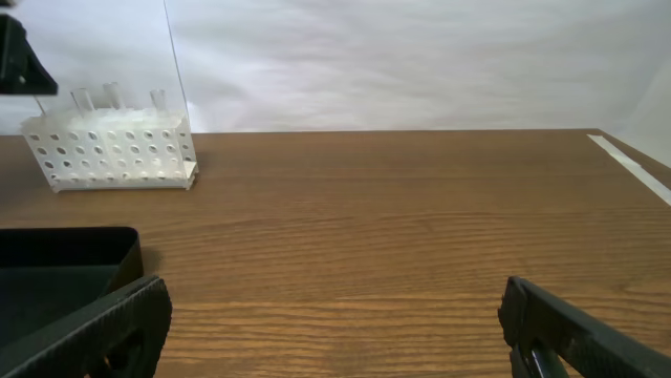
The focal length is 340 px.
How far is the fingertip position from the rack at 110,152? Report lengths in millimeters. It's 437 millimeters.
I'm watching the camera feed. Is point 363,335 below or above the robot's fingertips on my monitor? In the photo, point 363,335 is below the robot's fingertips.
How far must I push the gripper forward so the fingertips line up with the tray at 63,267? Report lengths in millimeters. About 148 millimeters.
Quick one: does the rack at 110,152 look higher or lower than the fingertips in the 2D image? In the 2D image, the rack at 110,152 appears higher than the fingertips.
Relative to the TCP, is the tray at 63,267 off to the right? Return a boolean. False
